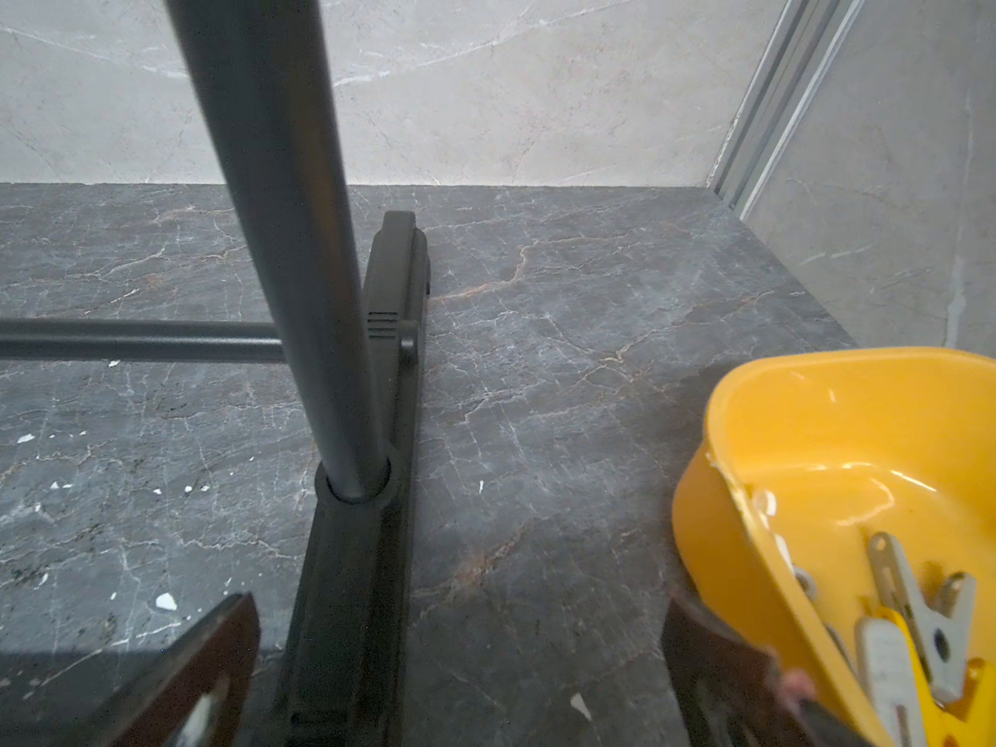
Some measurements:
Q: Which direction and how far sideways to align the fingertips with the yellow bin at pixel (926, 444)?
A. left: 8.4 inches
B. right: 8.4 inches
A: B
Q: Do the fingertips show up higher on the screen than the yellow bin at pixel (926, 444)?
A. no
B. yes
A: A
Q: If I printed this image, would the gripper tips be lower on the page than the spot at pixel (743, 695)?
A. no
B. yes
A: A
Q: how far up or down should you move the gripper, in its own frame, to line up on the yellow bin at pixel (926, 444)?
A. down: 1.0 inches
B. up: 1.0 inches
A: A
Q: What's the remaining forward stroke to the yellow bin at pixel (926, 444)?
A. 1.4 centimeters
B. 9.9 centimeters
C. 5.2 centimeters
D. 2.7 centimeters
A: B
